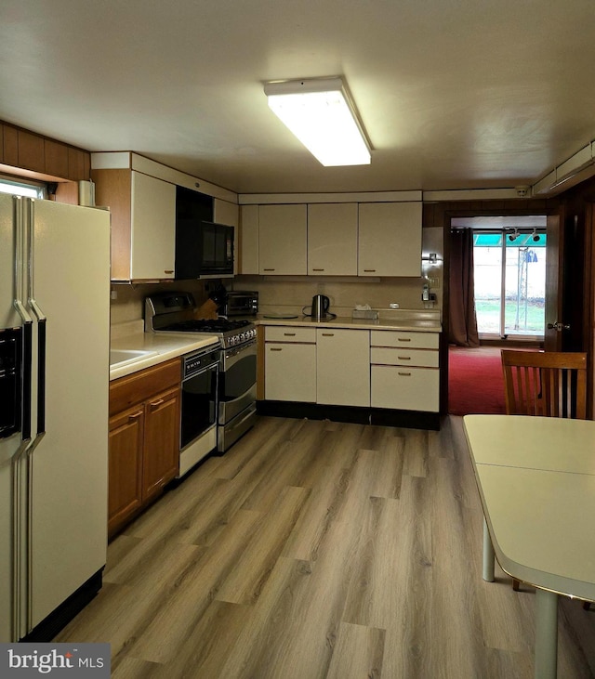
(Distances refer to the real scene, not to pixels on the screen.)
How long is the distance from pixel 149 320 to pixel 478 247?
749 cm

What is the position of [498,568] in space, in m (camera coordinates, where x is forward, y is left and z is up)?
(2.57, -0.94, -1.08)

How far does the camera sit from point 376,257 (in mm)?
5113

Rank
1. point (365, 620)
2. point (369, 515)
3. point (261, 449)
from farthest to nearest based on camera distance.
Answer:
point (261, 449) → point (369, 515) → point (365, 620)

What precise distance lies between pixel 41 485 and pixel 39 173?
2.00 meters

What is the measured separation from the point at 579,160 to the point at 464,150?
722 millimetres

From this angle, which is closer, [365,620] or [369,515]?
[365,620]

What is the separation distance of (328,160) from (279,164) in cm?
68

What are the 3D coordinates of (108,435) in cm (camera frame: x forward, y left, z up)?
(239, 82, -42)

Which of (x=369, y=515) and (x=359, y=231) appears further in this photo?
(x=359, y=231)

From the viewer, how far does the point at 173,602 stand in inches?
89.1

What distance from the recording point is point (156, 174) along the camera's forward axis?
3832 mm

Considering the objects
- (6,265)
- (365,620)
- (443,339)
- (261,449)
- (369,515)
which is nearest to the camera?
(6,265)

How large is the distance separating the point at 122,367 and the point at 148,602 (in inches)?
42.9

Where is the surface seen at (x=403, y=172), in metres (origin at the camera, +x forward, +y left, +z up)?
(4.16, -0.80, 1.27)

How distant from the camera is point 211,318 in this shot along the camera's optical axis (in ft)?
16.4

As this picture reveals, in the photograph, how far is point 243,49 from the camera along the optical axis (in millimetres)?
1914

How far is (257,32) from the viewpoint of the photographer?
1.77m

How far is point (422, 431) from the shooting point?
15.7 ft

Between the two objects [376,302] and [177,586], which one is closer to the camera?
[177,586]

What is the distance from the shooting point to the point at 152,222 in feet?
12.5

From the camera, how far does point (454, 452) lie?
4211 mm

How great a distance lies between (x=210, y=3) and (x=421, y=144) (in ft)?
6.43
